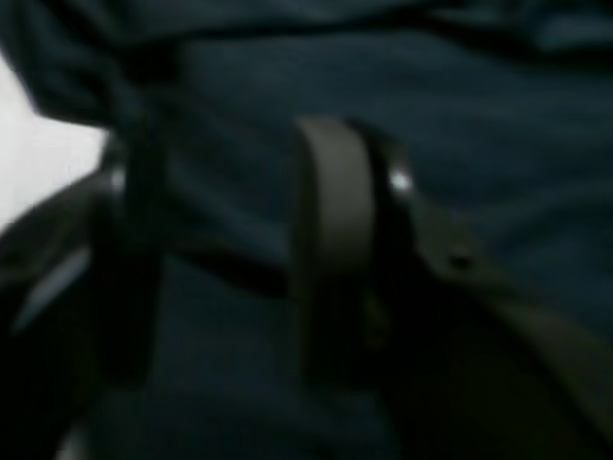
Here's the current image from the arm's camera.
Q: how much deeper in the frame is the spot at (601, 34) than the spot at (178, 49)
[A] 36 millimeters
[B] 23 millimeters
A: [A]
